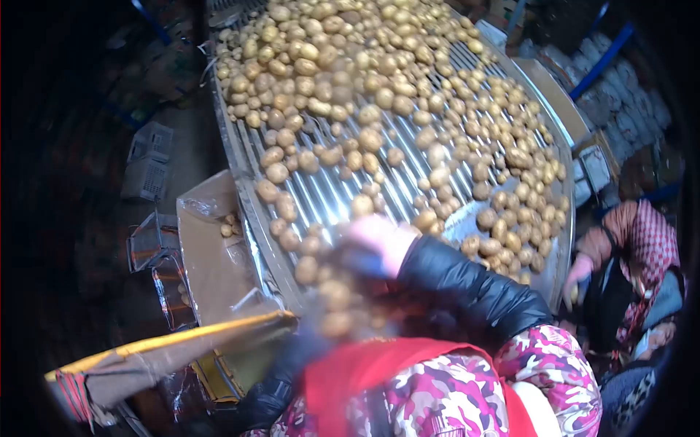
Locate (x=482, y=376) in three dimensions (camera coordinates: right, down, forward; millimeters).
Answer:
(125, 151, 155)

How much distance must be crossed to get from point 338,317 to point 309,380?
14.3 cm

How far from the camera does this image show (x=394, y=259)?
331 millimetres

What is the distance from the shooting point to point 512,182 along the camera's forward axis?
20.45 inches

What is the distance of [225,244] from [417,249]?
749mm

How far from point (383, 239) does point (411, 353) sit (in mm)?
171

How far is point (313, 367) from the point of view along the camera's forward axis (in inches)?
10.66

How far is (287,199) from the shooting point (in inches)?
19.73

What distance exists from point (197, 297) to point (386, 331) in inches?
21.85

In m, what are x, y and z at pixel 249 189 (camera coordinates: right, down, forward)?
(-0.258, -0.083, 0.507)

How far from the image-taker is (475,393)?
13.2 centimetres

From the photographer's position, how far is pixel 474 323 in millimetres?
291

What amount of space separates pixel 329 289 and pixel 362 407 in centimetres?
23.1

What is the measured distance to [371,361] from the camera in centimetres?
23.8

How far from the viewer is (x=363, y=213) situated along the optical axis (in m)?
0.48

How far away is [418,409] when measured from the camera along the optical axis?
13.4 centimetres

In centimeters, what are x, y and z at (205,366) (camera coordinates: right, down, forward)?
(-63.6, 61.3, 64.9)
